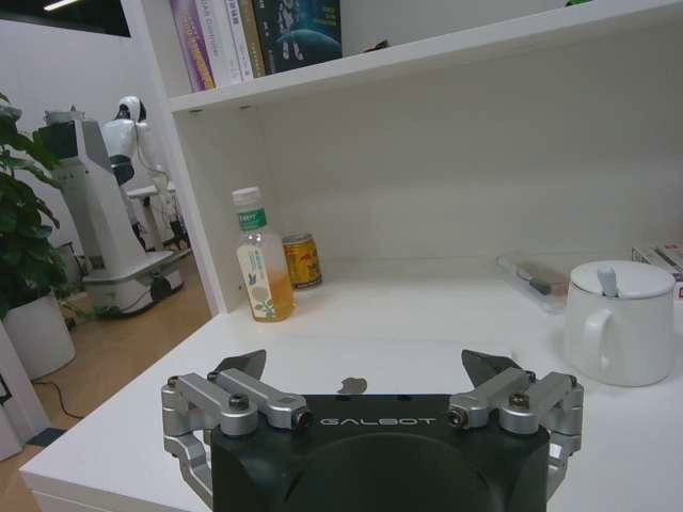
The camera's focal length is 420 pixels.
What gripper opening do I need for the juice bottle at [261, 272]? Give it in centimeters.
6.9 cm
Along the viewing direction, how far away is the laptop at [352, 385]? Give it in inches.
17.3 in
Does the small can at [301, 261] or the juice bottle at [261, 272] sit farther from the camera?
The small can
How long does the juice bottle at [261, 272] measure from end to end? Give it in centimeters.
20.3 cm
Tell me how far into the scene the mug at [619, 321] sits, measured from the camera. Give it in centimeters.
36.8 cm
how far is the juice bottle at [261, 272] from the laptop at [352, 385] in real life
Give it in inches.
9.7 in
